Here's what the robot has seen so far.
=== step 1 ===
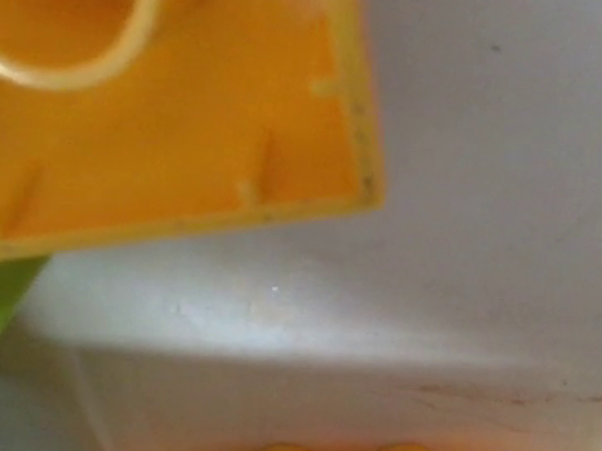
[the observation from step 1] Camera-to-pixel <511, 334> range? Depth: 2.8 inches.
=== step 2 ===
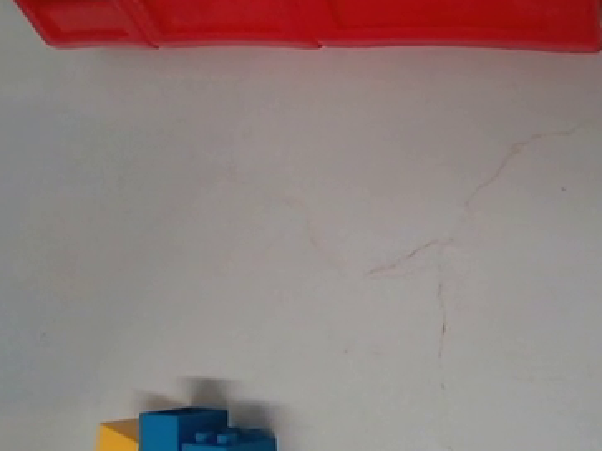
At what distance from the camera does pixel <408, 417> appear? Estimated at 10.3 inches.
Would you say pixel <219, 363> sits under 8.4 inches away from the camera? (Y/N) N
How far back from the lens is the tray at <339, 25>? About 10.5 inches.
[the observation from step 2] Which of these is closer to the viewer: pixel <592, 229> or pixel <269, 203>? Pixel <592, 229>, it seems.
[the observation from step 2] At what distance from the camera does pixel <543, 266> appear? The depth is 9.1 inches.
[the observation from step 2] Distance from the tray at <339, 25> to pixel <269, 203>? Close to 4.0 inches.
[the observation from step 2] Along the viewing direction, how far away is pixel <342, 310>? It's about 11.5 inches away.
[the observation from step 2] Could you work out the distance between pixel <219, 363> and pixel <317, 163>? Close to 4.7 inches.
